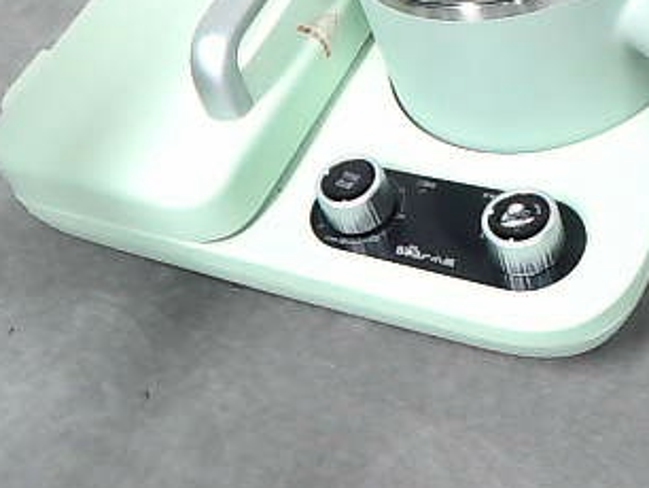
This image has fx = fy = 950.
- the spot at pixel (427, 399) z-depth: 44.3 cm.
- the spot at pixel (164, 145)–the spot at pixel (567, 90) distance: 19.2 cm.
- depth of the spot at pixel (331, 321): 49.0 cm.
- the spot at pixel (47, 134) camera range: 51.0 cm.
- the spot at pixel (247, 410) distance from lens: 47.3 cm.
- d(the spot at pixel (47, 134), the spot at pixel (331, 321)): 17.5 cm.
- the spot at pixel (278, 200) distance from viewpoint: 47.1 cm.
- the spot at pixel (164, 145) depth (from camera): 47.4 cm.
